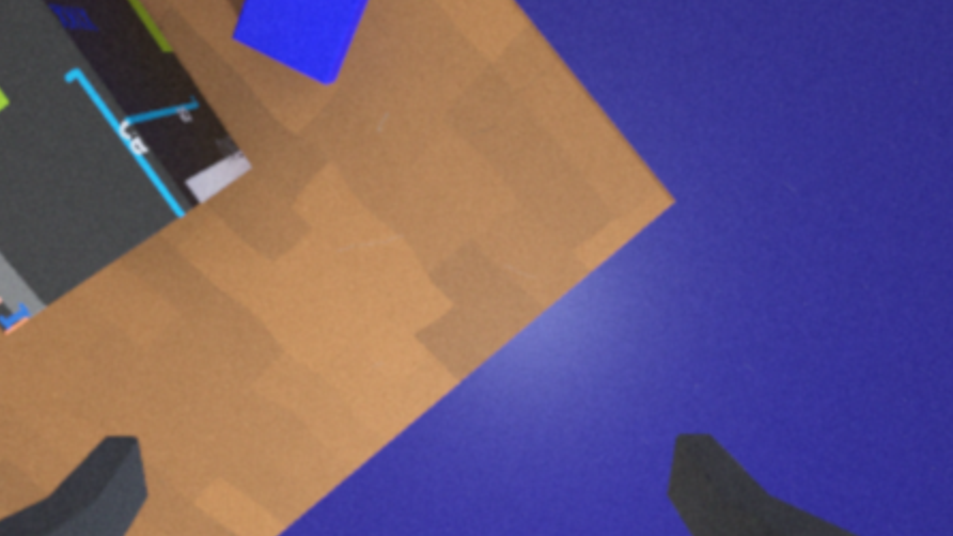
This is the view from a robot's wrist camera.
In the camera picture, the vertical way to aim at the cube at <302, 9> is up.
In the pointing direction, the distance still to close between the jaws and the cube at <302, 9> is 17.4cm.
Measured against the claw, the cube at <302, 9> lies left.
